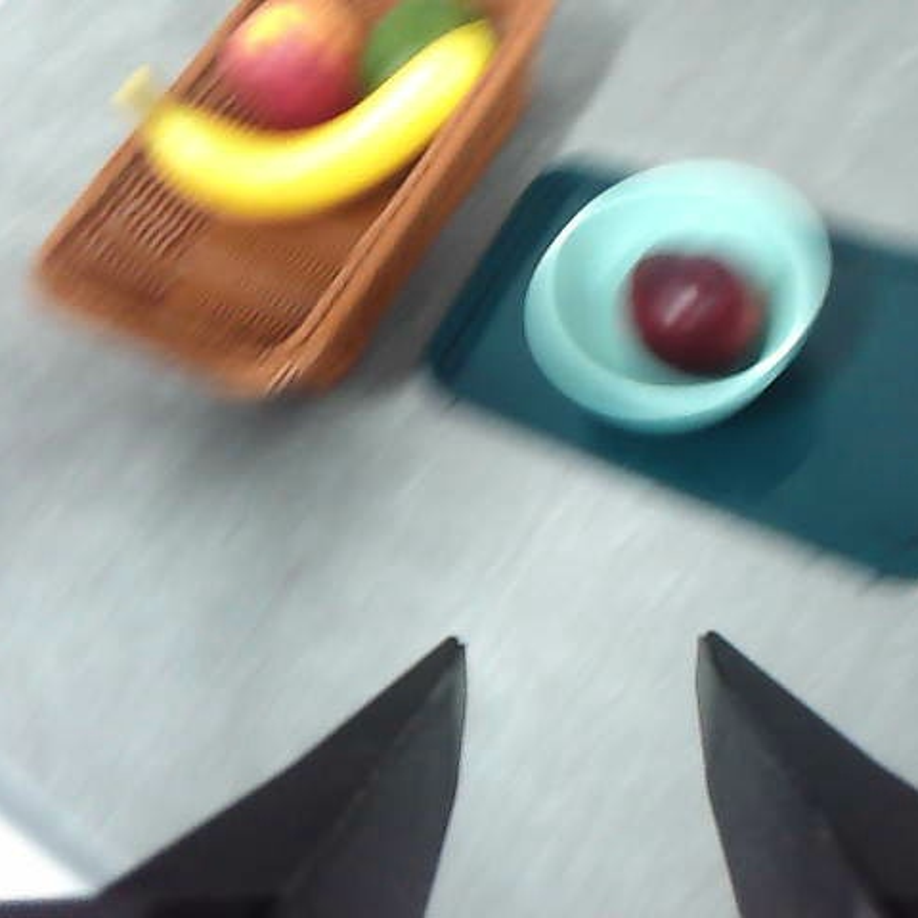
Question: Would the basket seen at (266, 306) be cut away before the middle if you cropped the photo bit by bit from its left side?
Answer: Yes

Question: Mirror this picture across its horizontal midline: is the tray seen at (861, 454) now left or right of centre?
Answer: Right

